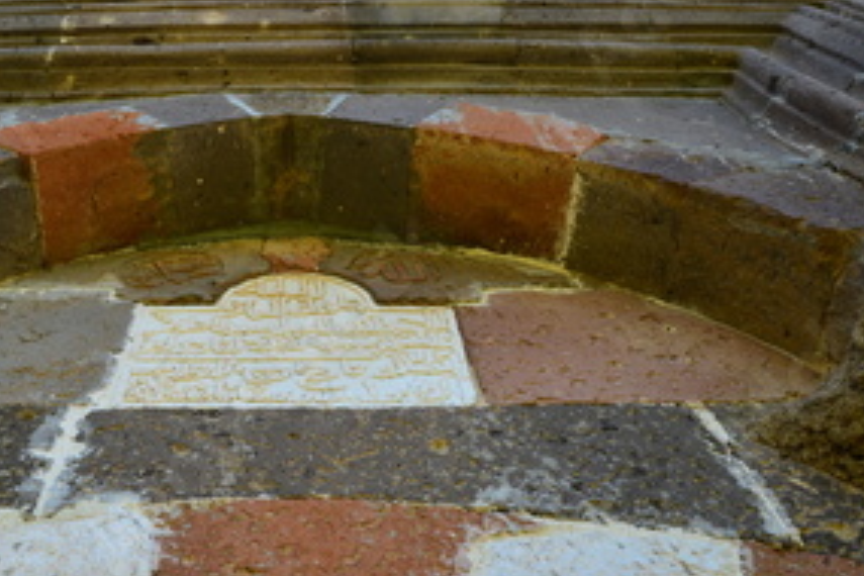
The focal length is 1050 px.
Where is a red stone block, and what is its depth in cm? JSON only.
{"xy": [616, 353], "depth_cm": 165.4}
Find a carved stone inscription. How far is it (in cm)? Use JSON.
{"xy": [295, 350], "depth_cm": 167.4}
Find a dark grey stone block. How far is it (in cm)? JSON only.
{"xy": [428, 462], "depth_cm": 132.9}
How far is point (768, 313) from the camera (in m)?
1.68
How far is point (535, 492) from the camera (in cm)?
126.9
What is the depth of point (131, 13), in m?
2.35
